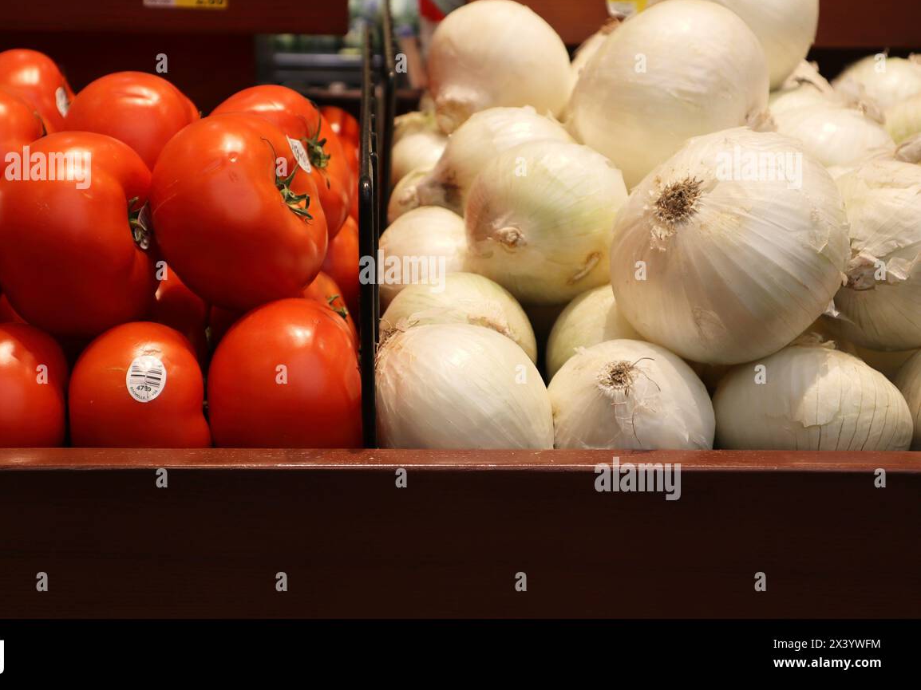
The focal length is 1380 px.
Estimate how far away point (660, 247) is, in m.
0.61
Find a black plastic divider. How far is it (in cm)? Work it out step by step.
Pixel: (368, 234)
Opposite edges: (368, 26), (368, 446)
Span in pixels = 446 − 26 = 420 px
Real span ≈ 17.5 cm
Distance from the camera = focal length × real span / span in pixels = 1380 × 17.5 / 420 = 57.5 cm
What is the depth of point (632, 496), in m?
0.56
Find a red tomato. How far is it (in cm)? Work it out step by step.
Pixel: (235, 214)
Opposite edges: (187, 127), (281, 297)
Span in pixels = √((281 − 187)² + (297 − 127)²) = 194 px
Real span ≈ 8.6 cm
Distance from the camera = focal length × real span / span in pixels = 1380 × 8.6 / 194 = 61.2 cm
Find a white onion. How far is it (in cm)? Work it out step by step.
Pixel: (729, 247)
Opposite edges: (634, 326), (823, 168)
Span in pixels = √((823 − 634)² + (326 − 168)²) = 246 px
Real span ≈ 10.7 cm
Distance from the camera = focal length × real span / span in pixels = 1380 × 10.7 / 246 = 60.0 cm
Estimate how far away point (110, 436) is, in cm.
59.6
